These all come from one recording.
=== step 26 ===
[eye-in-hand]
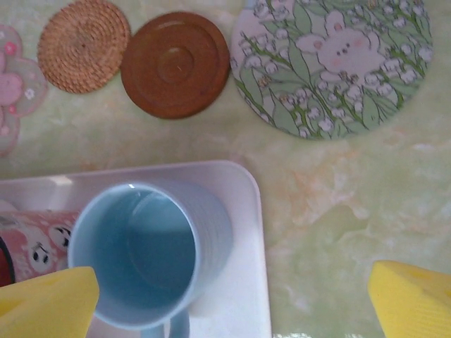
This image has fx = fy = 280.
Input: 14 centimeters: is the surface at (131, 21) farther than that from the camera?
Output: Yes.
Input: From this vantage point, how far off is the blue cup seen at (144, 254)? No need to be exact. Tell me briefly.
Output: The camera is 25 centimeters from the blue cup seen at (144, 254).
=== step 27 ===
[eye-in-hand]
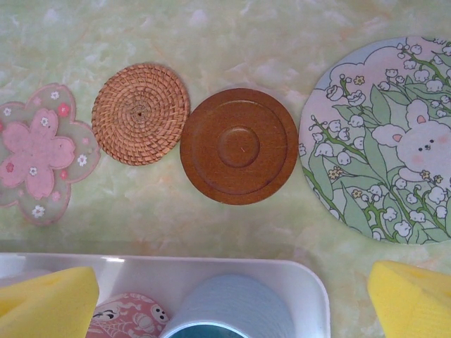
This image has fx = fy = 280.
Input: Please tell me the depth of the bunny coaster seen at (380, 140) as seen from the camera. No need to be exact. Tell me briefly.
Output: That's 24 centimeters.
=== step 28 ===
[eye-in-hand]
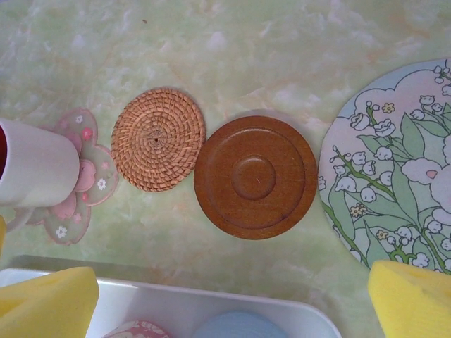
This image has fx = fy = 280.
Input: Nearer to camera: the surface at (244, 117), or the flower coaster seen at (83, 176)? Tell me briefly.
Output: The surface at (244, 117) is closer to the camera.
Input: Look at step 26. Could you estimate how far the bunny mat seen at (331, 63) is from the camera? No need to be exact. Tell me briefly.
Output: The camera is 25 centimeters from the bunny mat seen at (331, 63).
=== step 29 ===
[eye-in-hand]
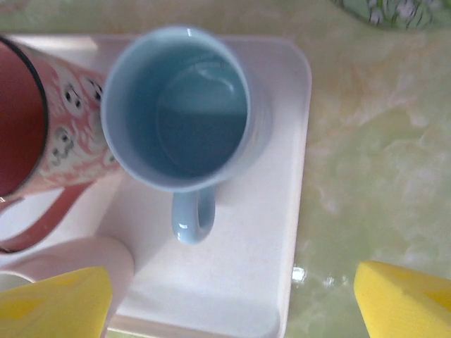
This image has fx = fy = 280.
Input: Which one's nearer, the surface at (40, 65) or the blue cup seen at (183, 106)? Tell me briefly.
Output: I'd say the surface at (40, 65).
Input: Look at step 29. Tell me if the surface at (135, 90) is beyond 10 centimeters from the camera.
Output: Yes.
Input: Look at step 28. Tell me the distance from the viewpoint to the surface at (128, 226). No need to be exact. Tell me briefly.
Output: Roughly 28 centimeters.
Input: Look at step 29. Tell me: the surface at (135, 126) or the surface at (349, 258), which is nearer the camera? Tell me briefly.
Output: Closer: the surface at (135, 126)
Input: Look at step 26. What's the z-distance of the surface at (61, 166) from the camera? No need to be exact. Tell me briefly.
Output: I'd estimate 28 centimeters.
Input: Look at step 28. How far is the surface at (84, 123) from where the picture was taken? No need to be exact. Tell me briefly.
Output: Depth: 32 centimeters.
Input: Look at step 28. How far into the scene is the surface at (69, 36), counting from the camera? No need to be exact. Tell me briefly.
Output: It's roughly 34 centimeters from the lens.
